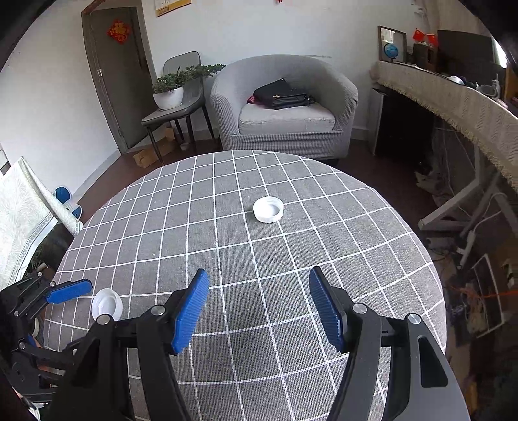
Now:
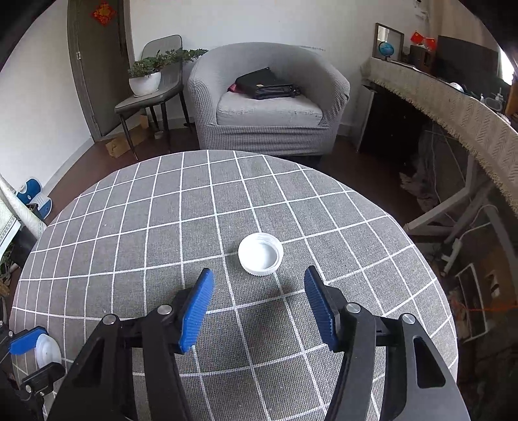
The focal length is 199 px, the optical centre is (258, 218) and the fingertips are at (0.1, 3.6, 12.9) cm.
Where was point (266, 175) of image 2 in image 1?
[276, 165]
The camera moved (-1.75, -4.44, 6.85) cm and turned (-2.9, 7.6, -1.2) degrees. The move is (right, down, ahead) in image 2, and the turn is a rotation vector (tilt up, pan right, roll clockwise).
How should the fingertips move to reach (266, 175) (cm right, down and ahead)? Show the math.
Match in image 1: (276, 165)
Lens distortion: small
Without the rotation = (276, 165) rotated by (2.9, -7.6, 1.2) degrees = (251, 154)
Disparity in y = 154 - 175 = -21 px
Pixels from centre = 154 - 218 = -64 px
Depth = (focal length · move down - pixels from centre · move ahead) / disparity = (199 · (-4.44) - (-64) · 6.85) / (-21) = (-883.56 - (-438.4)) / (-21) = -445.16 / (-21) = 21.2 cm
Right of the camera = (x - centre x) · depth / focal length = (266 - 258) · 21.2 / 199 = 0.9 cm
Down from the camera = (y - centre y) · depth / focal length = (175 - 218) · 21.2 / 199 = -4.6 cm
From the fingertips = (right, down, depth) - fingertips = (0.9, -4.6, 21.2) - (0.1, 3.6, 12.9) = (0.8, -8.2, 8.3) cm
Between the fingers? no
